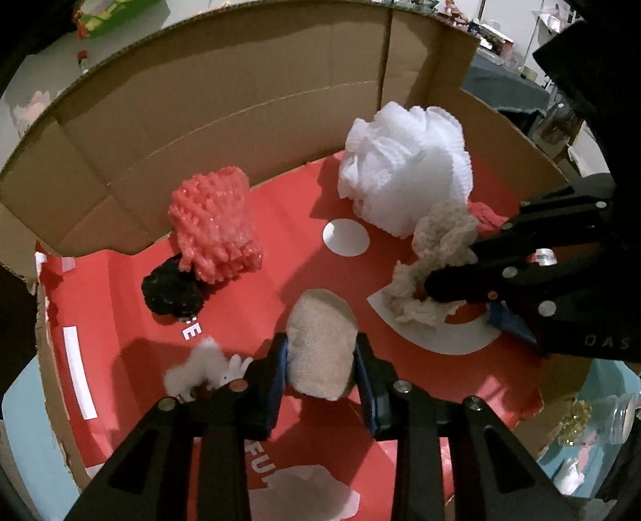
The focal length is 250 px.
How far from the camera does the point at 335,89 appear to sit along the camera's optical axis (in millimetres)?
137

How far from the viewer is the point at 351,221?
167 millimetres

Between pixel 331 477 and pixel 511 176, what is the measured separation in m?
0.257

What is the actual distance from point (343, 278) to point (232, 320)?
0.237 ft

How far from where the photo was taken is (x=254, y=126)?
134 millimetres

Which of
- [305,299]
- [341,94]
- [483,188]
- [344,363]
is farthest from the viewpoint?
[483,188]

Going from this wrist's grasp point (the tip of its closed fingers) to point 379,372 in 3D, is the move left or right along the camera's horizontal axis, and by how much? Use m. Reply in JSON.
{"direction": "right", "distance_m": 0.022}

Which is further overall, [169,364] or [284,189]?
[284,189]

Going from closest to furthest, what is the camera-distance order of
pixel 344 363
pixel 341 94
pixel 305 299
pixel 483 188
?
pixel 344 363
pixel 305 299
pixel 341 94
pixel 483 188

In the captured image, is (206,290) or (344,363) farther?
(206,290)

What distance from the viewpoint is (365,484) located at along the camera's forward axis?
0.325 feet

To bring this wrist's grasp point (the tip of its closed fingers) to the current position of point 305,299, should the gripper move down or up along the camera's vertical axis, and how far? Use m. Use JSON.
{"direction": "up", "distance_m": 0.024}

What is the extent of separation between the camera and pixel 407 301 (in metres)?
0.129

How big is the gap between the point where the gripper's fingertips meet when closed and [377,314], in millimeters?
37

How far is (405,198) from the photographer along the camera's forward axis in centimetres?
12.7

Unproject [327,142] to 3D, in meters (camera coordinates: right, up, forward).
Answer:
(0.006, 0.111, 0.180)

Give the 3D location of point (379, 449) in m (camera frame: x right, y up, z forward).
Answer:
(0.032, -0.094, 0.108)

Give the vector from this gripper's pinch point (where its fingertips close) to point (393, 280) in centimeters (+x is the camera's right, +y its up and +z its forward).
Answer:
(4.1, 3.3, 0.5)

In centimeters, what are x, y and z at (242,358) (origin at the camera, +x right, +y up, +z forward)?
(-4.4, -4.5, 13.0)

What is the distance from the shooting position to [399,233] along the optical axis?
145mm

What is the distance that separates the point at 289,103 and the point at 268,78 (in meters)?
0.026

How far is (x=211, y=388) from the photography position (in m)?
0.112

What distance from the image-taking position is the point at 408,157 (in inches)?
4.74

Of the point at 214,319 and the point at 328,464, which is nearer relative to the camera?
the point at 328,464

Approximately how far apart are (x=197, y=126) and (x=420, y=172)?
0.133 meters

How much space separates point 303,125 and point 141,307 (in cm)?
17.3

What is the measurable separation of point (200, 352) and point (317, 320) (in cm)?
6.9
